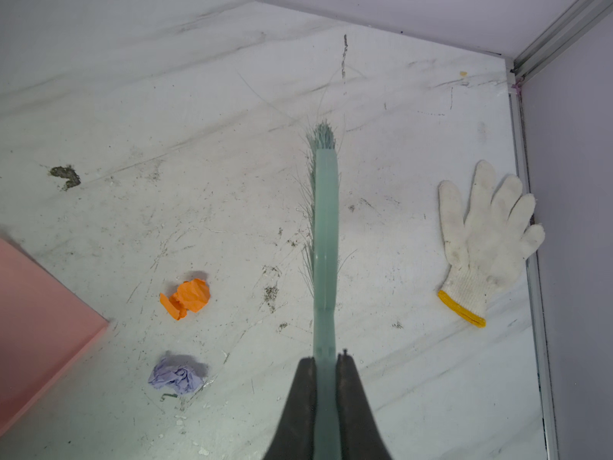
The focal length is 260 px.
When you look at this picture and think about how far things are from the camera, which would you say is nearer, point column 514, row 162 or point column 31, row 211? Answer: Point column 31, row 211, I think.
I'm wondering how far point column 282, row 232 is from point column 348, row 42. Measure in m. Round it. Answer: It comes to 0.29 meters.
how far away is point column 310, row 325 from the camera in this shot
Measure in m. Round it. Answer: About 0.30 meters.
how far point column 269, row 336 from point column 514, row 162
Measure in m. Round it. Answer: Around 0.42 meters.
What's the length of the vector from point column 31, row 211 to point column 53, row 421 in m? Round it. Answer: Around 0.19 meters, point to point.
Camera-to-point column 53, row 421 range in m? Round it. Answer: Maybe 0.26 meters.
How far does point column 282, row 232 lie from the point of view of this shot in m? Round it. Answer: 0.31 meters, roughly.
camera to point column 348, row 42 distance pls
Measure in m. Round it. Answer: That's 0.37 meters.
